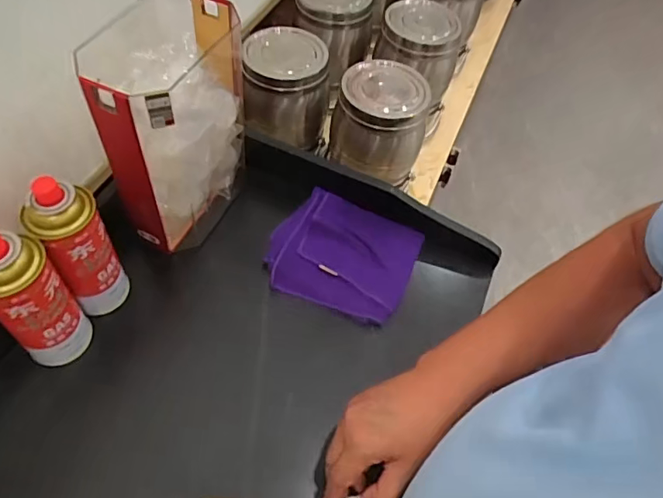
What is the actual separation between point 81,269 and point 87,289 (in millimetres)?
37

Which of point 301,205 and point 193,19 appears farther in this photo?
point 301,205

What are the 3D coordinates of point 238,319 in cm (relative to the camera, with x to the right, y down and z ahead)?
(-12.1, 9.2, 67.1)

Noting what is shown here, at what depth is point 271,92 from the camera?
0.75 m

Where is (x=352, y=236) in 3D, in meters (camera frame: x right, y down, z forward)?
(0.027, -0.016, 0.672)

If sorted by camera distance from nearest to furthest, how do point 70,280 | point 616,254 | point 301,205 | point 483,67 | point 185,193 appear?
point 616,254 < point 70,280 < point 185,193 < point 301,205 < point 483,67

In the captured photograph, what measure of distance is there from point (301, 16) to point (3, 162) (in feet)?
1.80

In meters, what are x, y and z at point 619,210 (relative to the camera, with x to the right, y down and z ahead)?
(1.260, -0.168, 2.260)

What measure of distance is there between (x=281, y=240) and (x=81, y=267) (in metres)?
0.23

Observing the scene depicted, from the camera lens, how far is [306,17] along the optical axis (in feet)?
2.84

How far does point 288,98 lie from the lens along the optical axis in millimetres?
759

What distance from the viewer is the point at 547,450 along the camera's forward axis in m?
0.29

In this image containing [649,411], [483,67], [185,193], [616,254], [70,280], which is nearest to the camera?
[649,411]

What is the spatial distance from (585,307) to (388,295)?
0.803 ft

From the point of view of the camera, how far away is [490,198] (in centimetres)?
202.7

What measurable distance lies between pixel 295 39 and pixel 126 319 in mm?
492

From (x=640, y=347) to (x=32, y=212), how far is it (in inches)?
18.71

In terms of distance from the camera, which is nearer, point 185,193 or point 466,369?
point 466,369

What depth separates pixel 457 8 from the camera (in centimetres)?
92.7

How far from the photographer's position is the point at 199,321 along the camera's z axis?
658 millimetres

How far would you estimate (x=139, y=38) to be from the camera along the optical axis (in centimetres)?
58.4

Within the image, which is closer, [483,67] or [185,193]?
[185,193]

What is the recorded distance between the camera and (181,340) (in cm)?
65.4
